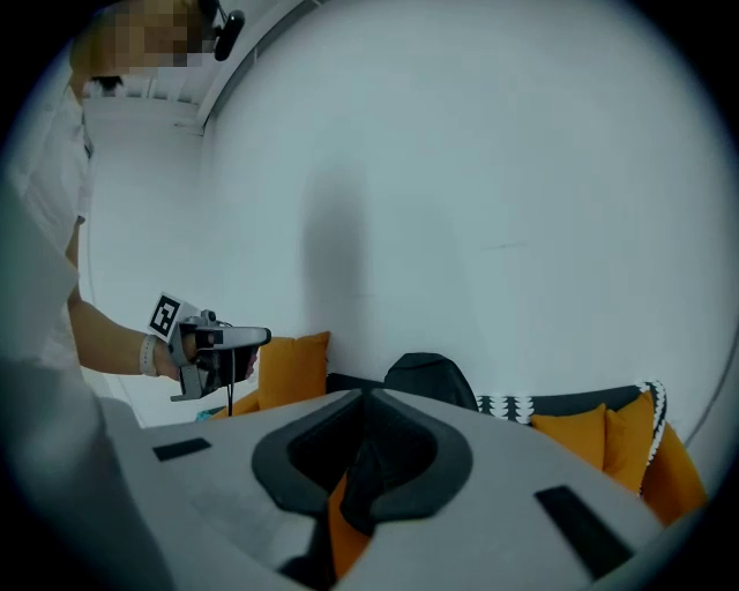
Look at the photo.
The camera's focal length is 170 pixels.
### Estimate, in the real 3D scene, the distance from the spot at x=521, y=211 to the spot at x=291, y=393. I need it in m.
The distance is about 0.834 meters.

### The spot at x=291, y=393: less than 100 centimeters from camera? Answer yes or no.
yes

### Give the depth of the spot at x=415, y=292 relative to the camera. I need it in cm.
I'd estimate 42.8 centimeters.

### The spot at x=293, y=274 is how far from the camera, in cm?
Around 62.7 centimeters.

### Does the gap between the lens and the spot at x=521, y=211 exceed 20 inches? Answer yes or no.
no

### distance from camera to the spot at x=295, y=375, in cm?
I'd estimate 56.2 centimeters.

